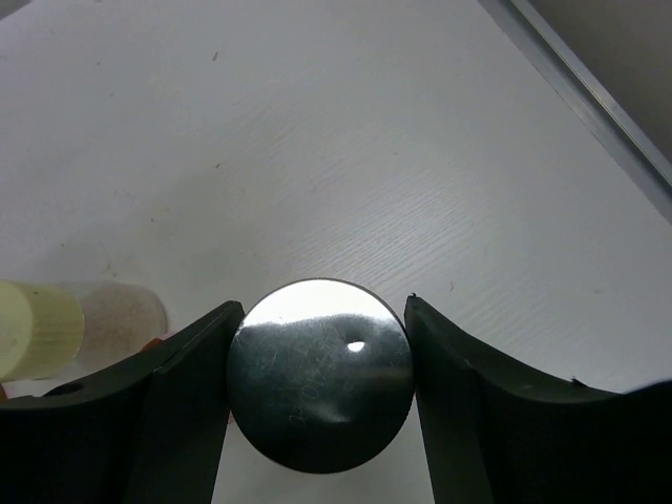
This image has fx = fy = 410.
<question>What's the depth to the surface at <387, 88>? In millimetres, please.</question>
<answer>298 mm</answer>
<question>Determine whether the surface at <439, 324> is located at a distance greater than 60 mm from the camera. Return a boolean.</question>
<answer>true</answer>
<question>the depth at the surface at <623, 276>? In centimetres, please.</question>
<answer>26.4 cm</answer>
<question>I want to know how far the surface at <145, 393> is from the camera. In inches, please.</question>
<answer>3.0 in</answer>
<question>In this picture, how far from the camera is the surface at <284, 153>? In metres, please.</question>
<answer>0.296 m</answer>
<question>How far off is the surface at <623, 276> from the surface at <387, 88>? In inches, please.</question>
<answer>8.0 in</answer>
